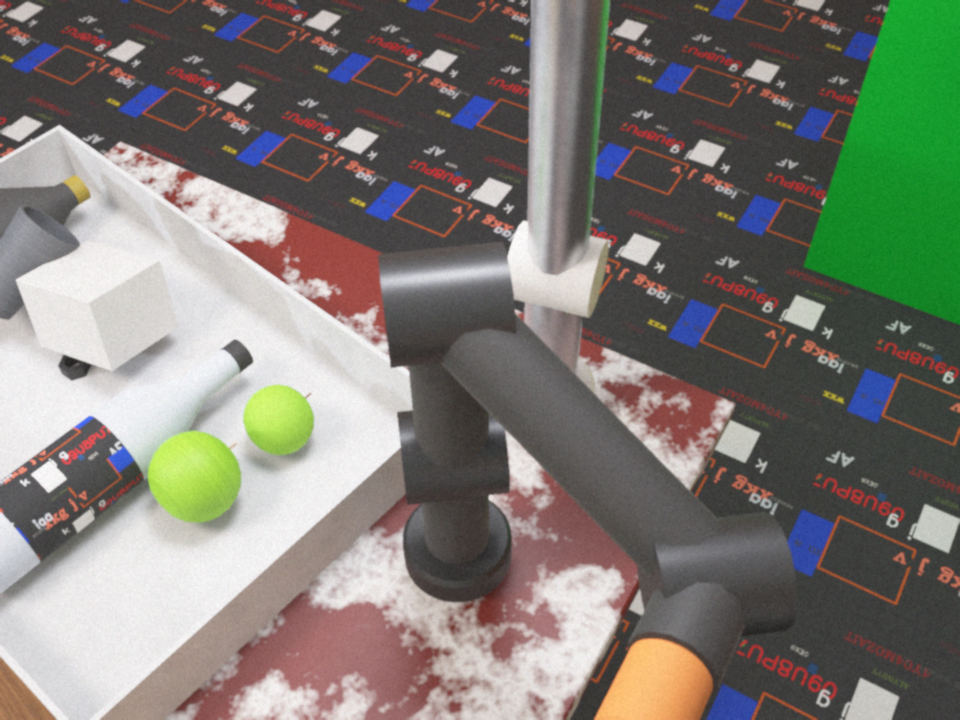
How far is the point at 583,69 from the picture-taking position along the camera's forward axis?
2.279 ft

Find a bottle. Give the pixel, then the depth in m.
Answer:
(100, 461), 0.909 m

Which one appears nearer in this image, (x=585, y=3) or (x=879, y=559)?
(x=585, y=3)

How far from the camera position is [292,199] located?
2125 mm

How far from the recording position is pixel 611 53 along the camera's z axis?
2.430 m

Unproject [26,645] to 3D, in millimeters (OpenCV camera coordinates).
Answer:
(-377, 237, 875)

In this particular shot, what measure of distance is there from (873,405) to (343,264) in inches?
41.20

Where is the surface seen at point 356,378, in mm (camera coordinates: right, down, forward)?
(-122, 18, 1043)

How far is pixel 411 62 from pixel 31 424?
63.28 inches

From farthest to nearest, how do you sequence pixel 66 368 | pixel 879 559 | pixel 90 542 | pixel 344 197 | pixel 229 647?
pixel 344 197
pixel 879 559
pixel 66 368
pixel 90 542
pixel 229 647

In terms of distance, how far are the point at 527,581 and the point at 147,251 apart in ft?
1.886

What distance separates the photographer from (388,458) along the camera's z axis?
0.904 m

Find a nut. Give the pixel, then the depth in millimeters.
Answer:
(73,371), 1043 millimeters

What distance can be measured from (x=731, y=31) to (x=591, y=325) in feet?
3.270

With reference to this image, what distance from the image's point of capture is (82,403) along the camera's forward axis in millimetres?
1034

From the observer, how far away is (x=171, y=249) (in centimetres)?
116.9

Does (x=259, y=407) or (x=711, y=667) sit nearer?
(x=711, y=667)

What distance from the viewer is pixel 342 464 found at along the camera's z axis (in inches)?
38.81

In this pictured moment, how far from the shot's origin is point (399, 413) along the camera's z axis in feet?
2.595
